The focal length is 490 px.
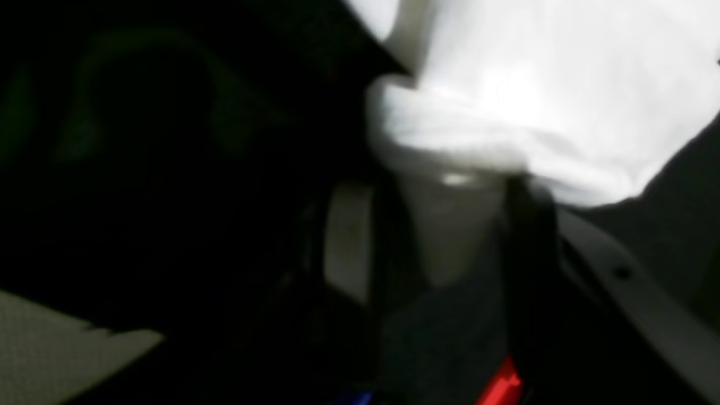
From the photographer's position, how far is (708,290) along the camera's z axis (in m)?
0.302

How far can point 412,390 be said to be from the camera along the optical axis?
17.7cm

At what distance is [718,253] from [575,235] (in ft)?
0.932

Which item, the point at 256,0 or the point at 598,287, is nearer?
the point at 598,287

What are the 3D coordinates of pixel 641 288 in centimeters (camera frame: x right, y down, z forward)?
(4.3, 1.3, 6.9)

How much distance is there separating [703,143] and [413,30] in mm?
205

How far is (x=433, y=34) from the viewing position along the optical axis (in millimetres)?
96

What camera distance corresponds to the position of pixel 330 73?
11.9cm

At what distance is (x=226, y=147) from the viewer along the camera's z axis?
114 mm

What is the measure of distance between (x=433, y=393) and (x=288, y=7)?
0.144 m

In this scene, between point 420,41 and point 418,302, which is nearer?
point 420,41

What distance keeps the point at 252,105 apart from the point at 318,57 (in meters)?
0.019

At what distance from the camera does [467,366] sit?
189mm

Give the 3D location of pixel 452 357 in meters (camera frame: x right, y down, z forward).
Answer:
(0.036, 0.059, 0.182)

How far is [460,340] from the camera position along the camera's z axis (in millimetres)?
180

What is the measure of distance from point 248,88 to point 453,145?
0.047 m

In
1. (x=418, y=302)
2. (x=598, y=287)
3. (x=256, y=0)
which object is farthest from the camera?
(x=418, y=302)

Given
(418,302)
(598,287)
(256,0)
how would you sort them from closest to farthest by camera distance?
(598,287) < (256,0) < (418,302)

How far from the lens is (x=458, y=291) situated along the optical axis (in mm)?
166

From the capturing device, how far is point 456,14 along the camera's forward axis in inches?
3.77

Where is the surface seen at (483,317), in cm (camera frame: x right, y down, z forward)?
(4.7, 4.4, 18.2)
